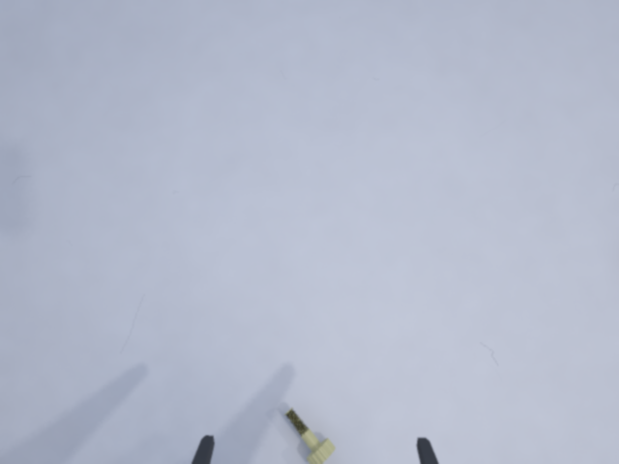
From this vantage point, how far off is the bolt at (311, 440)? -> Roughly 8.1 in.
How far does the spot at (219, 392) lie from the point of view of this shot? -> Roughly 8.7 in.
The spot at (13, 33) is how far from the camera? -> Roughly 12.0 in.
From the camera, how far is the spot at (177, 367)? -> Roughly 8.8 in.
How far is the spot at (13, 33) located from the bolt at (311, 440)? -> Roughly 13.6 in.
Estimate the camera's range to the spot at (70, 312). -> Roughly 9.2 in.
